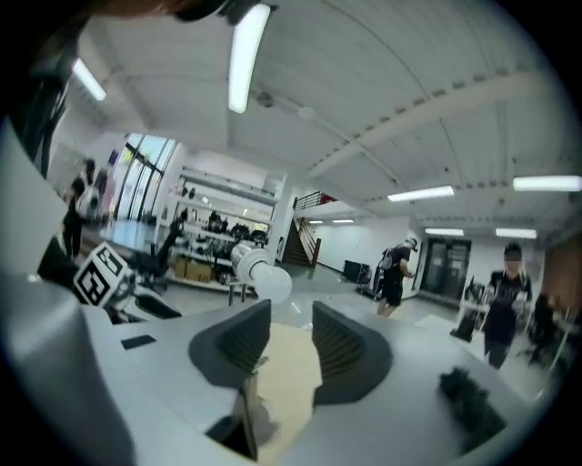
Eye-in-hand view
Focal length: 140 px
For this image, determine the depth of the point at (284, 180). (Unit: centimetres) 294.5 centimetres
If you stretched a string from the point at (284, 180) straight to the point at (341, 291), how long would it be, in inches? 139.7 inches
